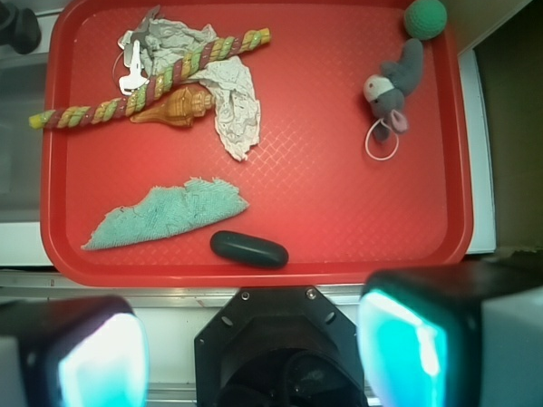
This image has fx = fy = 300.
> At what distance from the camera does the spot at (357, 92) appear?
308 millimetres
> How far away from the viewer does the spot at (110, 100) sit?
292 millimetres
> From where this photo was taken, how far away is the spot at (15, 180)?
284 millimetres
